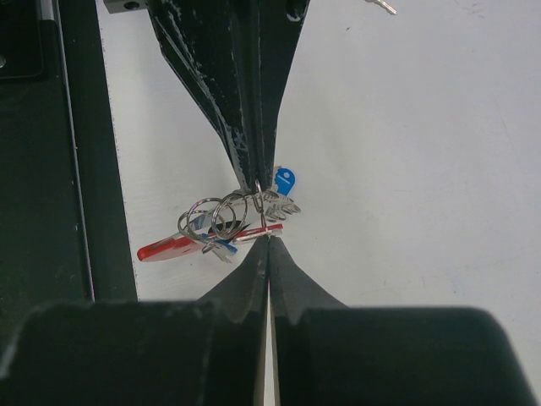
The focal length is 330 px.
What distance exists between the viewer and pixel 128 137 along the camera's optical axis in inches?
11.95

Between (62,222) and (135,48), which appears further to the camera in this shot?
(135,48)

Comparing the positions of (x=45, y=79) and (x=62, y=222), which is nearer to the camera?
(x=62, y=222)

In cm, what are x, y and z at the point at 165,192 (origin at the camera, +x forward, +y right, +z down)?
(29.8, -9.6, -1.4)

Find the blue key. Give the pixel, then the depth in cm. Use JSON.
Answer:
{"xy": [286, 180], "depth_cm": 31.2}

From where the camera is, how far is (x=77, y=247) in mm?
271

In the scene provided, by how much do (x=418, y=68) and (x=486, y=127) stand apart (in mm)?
110

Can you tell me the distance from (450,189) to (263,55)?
1.067ft

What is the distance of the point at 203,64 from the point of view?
4.13 inches

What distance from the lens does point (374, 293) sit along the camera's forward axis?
0.316 m

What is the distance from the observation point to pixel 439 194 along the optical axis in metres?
0.359

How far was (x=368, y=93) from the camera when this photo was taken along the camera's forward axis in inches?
14.62

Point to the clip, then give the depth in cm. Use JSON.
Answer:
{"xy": [169, 247], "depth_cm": 18.2}

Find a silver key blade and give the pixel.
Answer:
(281,207)

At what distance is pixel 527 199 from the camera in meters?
0.383

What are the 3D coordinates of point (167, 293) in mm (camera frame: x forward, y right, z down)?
(278, -88, 72)

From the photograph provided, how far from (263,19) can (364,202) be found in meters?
0.260

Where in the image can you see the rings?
[212,218]

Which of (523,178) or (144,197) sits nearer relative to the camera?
(144,197)

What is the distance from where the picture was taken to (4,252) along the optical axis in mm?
257

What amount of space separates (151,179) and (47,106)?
112mm
